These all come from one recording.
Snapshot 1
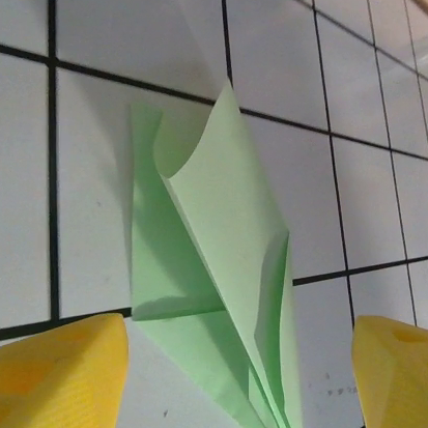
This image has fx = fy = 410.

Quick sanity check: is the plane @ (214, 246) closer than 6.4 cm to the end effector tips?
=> No
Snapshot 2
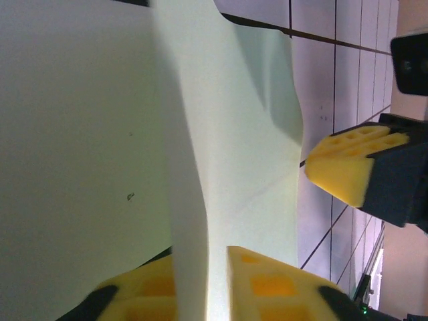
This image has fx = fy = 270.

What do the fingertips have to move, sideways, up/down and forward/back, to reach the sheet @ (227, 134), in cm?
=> 0.6 cm to the right, 2.3 cm up and 6.3 cm forward
